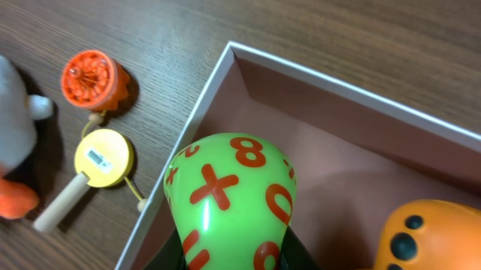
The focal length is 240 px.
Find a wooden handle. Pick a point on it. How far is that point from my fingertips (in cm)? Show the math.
Where the fingertips would meet: at (237, 223), depth ≈ 9.5 cm
Wooden handle: at (61, 206), depth ≈ 20.0 cm
Ahead = object depth − fingertip depth = 20.0 − 9.5 = 10.5 cm
Right of the fingertips ≈ -14.7 cm
Down from the fingertips ≈ 2.5 cm
Total distance = √(ahead² + right² + down²) = √(10.5² + (-14.7)² + 2.5²) = 18.2 cm
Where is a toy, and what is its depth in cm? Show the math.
Position in the image: (229, 179)
Edges: (168, 202), (294, 200)
Span in the image = √((294 − 168)² + (202 − 200)²) = 126 px
Real span ≈ 4.1 cm
Distance from the camera = focal length × real span / span in the image = 240 × 4.1 / 126 = 7.8 cm
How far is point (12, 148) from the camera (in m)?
0.196
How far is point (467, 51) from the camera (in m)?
0.184
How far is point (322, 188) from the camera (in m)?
0.182
